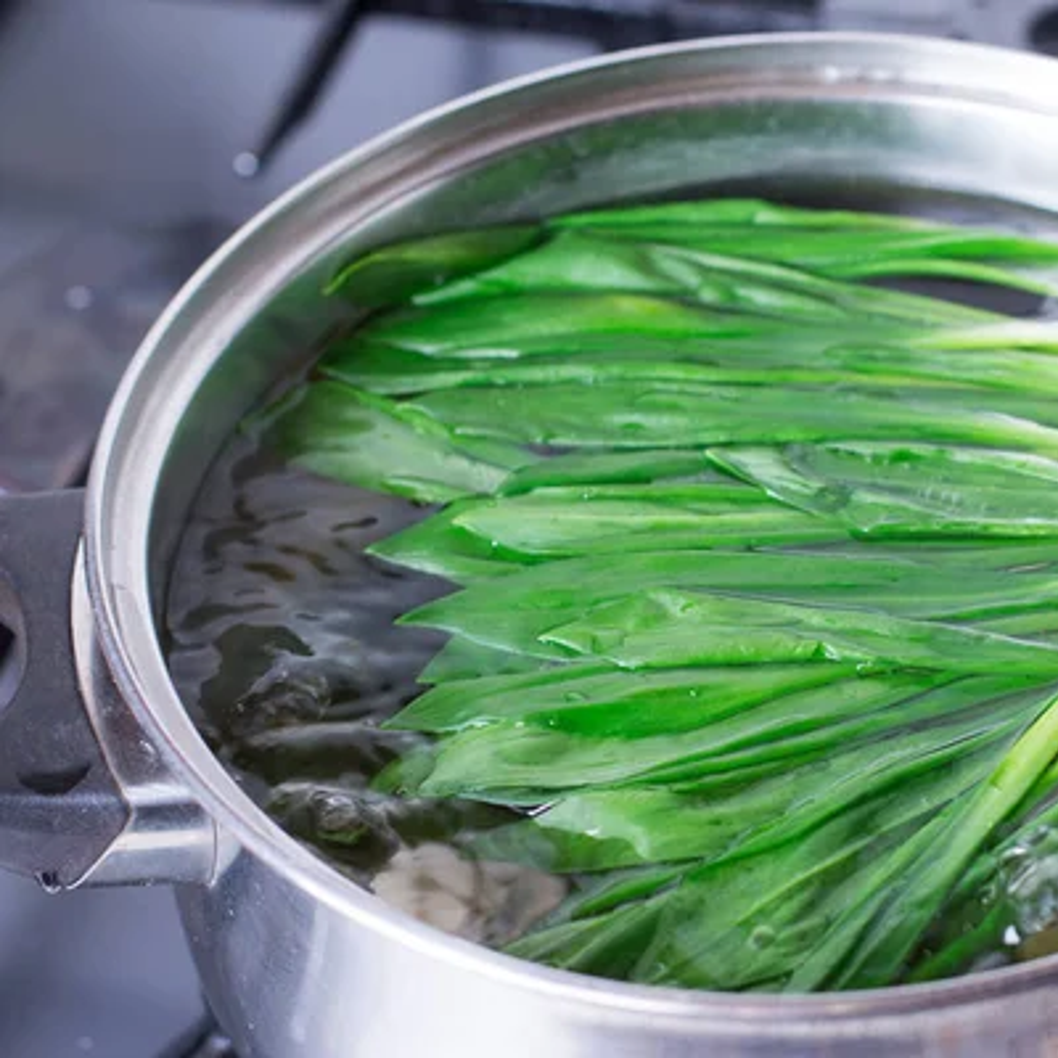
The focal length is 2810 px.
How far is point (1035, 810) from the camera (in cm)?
46.3
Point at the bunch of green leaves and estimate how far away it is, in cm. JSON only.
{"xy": [837, 564], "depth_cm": 49.1}
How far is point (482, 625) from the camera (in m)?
0.483
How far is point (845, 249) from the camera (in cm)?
56.4
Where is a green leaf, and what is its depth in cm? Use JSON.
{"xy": [704, 747], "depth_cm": 46.0}
